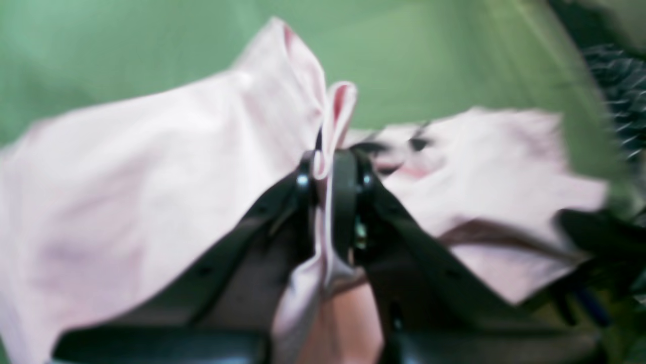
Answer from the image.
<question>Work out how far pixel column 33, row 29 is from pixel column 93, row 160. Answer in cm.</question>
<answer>It's about 10.0 cm.</answer>
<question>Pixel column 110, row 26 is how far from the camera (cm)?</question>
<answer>Roughly 18.8 cm.</answer>
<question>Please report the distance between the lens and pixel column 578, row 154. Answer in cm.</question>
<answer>It's roughly 37.7 cm from the lens.</answer>
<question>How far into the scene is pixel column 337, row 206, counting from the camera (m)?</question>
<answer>About 0.097 m from the camera.</answer>
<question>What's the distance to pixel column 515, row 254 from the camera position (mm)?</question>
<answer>243 mm, roughly.</answer>
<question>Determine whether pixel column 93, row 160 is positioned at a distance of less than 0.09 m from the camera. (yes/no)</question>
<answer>No.</answer>
